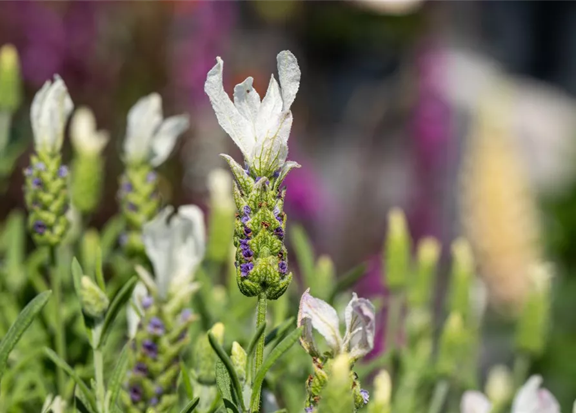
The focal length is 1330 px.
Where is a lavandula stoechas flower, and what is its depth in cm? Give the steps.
Location: (258, 173)
Edge pixels: (266, 297), (278, 55)
Span in the image = √((278 − 266)² + (297 − 55)²) = 242 px
Physical span ≈ 4.4 cm
Depth = focal length × physical span / span in the image = 1330 × 4.4 / 242 = 24.2 cm
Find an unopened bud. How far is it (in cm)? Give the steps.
Location: (397, 251)
Edge pixels: (396, 290), (398, 208)
Span in the image = √((398 − 396)² + (290 − 208)²) = 82 px
Physical span ≈ 2.2 cm
Depth = focal length × physical span / span in the image = 1330 × 2.2 / 82 = 35.7 cm
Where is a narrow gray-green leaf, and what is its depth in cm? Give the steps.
Location: (273, 359)
Edge pixels: (250, 404), (298, 327)
Span in the image = √((298 − 250)² + (404 − 327)²) = 91 px
Physical span ≈ 1.6 cm
Depth = focal length × physical span / span in the image = 1330 × 1.6 / 91 = 23.4 cm
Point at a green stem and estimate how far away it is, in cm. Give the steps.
Location: (59, 319)
Edge pixels: (53, 246), (62, 395)
Span in the image = √((62 − 53)² + (395 − 246)²) = 149 px
Physical span ≈ 3.4 cm
Depth = focal length × physical span / span in the image = 1330 × 3.4 / 149 = 30.3 cm
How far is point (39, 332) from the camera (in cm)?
32.9
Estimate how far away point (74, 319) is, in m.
0.342
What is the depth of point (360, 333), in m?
0.241
